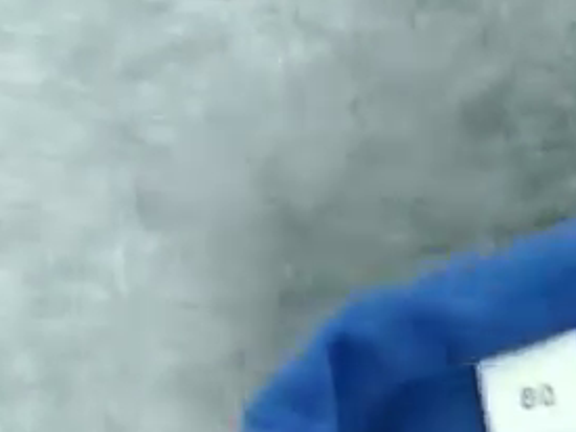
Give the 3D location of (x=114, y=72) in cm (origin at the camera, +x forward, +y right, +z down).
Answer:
(17.7, -3.1, -2.6)

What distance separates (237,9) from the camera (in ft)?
0.567

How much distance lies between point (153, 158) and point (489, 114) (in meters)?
0.059

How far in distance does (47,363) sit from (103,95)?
0.050 meters

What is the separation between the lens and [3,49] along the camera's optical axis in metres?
0.182

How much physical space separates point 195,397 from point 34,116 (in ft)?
0.196

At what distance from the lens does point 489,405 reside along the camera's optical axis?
0.428 feet

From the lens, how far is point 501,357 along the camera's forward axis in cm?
13.2

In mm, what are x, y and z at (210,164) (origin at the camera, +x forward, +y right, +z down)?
(172, -14, -9)

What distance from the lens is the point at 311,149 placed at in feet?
0.553

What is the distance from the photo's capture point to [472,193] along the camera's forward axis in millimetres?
163

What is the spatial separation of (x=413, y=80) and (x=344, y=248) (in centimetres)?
3.1

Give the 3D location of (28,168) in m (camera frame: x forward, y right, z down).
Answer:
(0.179, -0.048, -0.009)

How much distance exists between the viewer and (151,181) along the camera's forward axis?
6.85 inches

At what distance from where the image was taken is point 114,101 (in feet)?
0.579

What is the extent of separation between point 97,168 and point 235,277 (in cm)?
3.3

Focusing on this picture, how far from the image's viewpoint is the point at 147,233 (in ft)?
0.569
